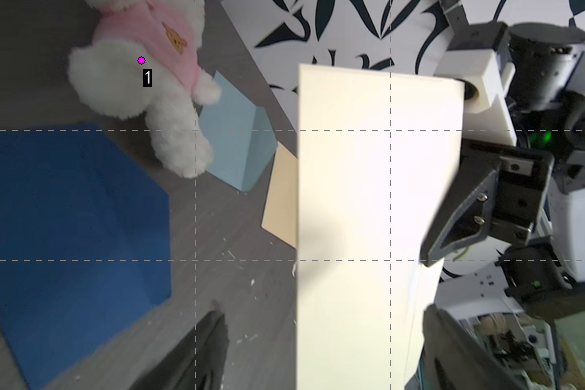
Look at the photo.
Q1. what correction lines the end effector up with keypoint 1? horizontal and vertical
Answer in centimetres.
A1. Approximately 19.0 centimeters left and 5.3 centimeters up.

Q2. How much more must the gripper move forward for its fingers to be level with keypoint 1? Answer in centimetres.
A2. 24.7 centimeters along the approach axis.

